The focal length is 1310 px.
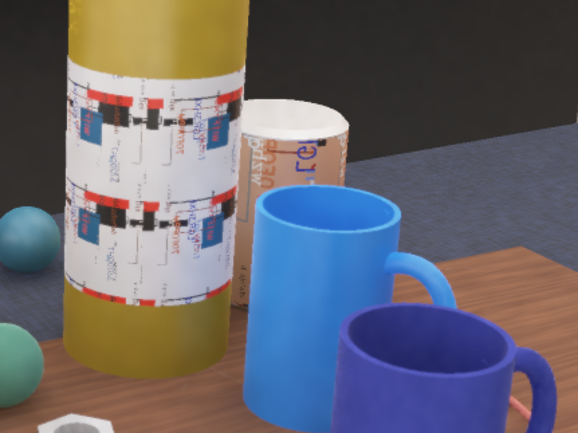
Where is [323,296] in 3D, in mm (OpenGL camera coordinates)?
(16, -37, -597)

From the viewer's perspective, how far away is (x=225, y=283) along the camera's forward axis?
672 mm

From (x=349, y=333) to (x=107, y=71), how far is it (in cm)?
19.1

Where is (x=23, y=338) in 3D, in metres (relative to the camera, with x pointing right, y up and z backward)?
(-0.124, -0.057, -0.609)

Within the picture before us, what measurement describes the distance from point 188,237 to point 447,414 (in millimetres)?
212

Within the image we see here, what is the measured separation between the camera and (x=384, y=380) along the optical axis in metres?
0.467

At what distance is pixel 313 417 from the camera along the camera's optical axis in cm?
61.7

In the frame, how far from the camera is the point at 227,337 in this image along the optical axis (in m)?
0.693

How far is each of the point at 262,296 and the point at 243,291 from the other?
0.127m

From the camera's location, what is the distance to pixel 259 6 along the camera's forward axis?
121.2cm

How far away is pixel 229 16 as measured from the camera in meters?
0.616

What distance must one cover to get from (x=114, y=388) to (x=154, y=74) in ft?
0.520

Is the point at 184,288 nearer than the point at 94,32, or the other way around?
the point at 94,32

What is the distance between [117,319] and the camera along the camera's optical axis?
0.650 meters

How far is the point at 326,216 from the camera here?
653mm
